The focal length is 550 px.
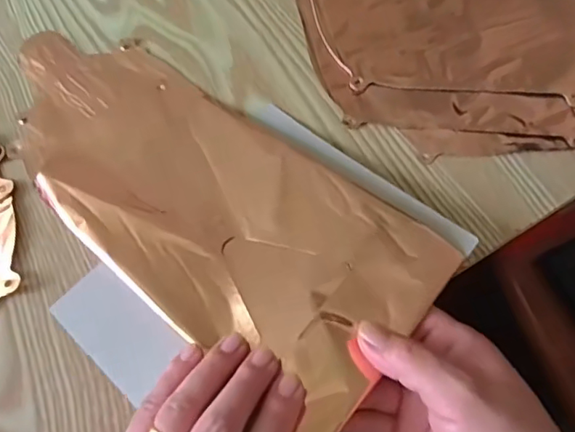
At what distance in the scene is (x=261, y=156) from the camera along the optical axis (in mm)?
349

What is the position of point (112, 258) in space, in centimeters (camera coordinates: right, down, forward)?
(-10.2, 2.4, 31.8)

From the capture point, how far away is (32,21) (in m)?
0.39

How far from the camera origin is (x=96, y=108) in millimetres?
370

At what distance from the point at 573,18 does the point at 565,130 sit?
105 millimetres

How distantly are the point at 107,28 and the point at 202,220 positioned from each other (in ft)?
0.57

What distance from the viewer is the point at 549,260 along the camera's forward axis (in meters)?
0.69

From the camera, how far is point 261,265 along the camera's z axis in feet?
1.04

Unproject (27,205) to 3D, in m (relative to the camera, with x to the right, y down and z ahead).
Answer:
(-0.166, -0.007, 0.342)

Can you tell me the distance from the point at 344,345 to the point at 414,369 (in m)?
0.04

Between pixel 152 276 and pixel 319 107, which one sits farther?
pixel 319 107

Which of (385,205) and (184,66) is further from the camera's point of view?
(184,66)

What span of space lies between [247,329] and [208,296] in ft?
0.10

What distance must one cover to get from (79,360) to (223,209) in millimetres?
119

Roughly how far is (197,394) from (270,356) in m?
0.04

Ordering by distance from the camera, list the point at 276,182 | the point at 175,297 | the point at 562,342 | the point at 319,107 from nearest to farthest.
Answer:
the point at 175,297, the point at 276,182, the point at 319,107, the point at 562,342

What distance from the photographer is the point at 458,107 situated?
38.4cm

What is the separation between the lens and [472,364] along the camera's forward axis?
0.890 ft

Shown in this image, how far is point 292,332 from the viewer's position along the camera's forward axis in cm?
29.8

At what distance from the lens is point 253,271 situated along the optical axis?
316 mm

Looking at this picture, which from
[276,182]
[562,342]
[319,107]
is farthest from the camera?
[562,342]

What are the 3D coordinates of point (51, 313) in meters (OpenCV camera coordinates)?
(-0.138, 0.056, 0.320)
